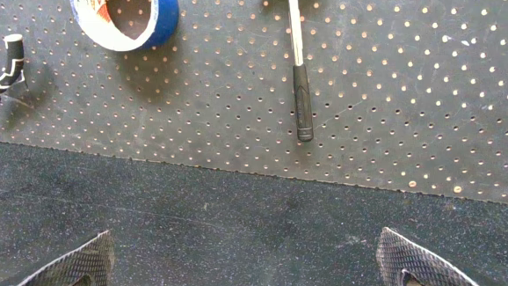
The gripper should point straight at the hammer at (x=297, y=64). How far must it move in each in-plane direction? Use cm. right 5.0 cm, then up 0.5 cm
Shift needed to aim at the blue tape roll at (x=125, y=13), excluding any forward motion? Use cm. left 14.3 cm, then up 5.2 cm
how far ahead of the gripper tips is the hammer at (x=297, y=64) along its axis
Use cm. 24.1 cm
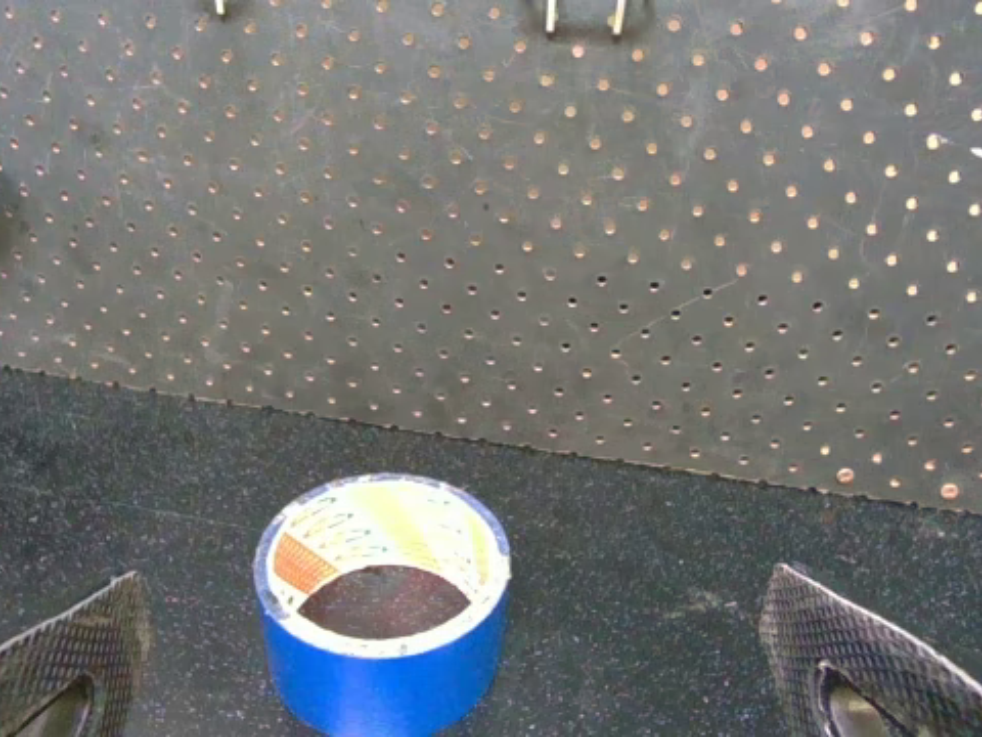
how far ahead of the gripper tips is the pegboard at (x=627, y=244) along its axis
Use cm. 24.0 cm
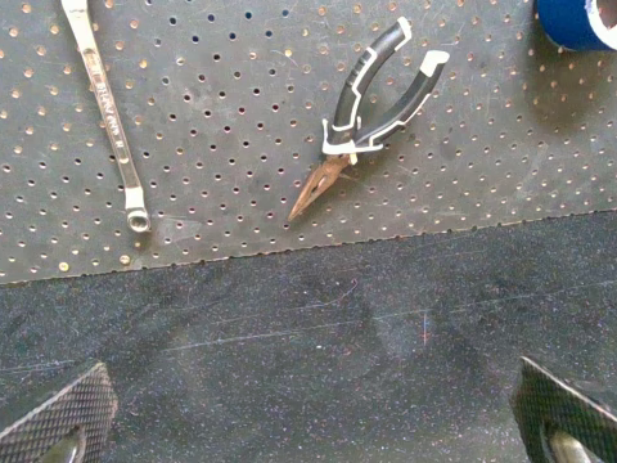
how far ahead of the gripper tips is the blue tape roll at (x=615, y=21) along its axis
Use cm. 29.8 cm
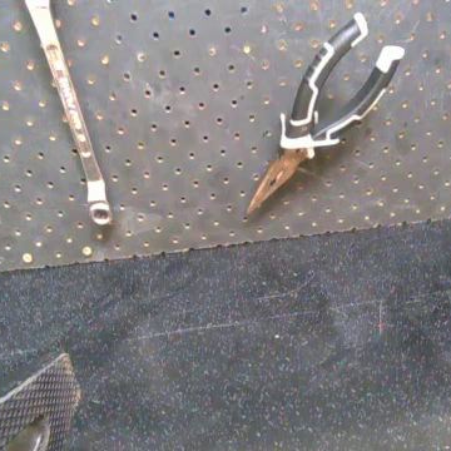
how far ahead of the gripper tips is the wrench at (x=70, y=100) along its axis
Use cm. 22.3 cm
